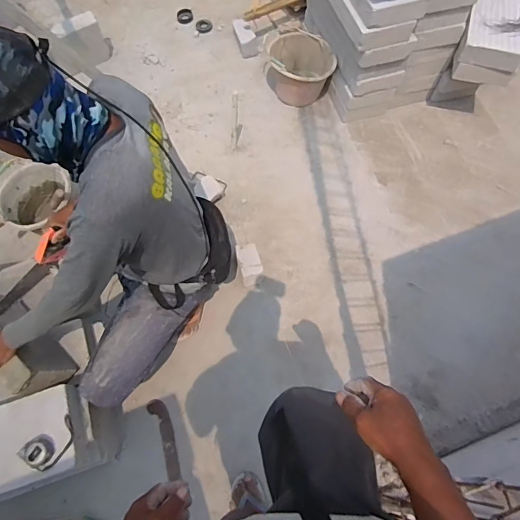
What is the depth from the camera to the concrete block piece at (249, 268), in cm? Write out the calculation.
Opposite edges: (241, 245), (253, 286)
Real size across the line of sight: about 15.4 cm
Size in pixels = sqrt((253 - 241)^2 + (286 - 245)^2) = 43 px
Focal length: about 410 px
Depth = focal length * real size / size in pixels = 410 * 15.4 / 43 = 146.8 cm
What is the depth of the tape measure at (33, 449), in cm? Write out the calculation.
Opposite edges: (49, 436), (27, 465)
Real size across the line of sight: about 8.9 cm
Size in pixels = sqrt((49 - 27)^2 + (465 - 436)^2) = 36 px
Depth = focal length * real size / size in pixels = 410 * 8.9 / 36 = 101.4 cm
